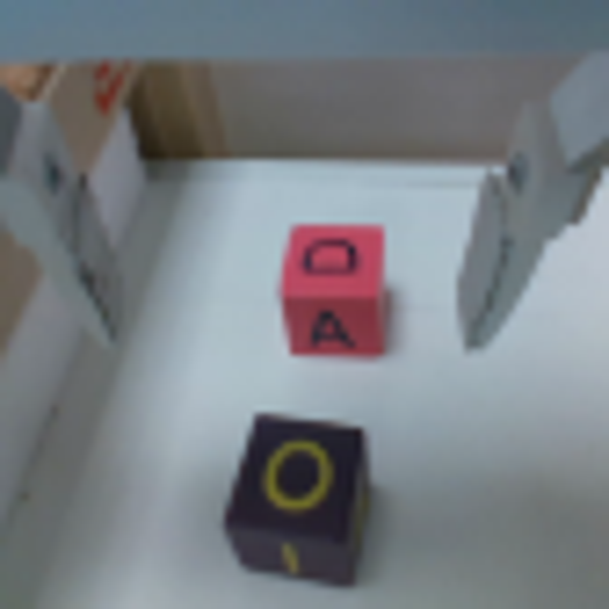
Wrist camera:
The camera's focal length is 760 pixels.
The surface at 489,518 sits 0.24 m from the camera.
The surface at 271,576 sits 0.24 m from the camera.
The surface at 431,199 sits 0.34 m from the camera.
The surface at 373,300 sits 0.26 m from the camera.
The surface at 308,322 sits 0.27 m from the camera.
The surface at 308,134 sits 0.44 m from the camera.
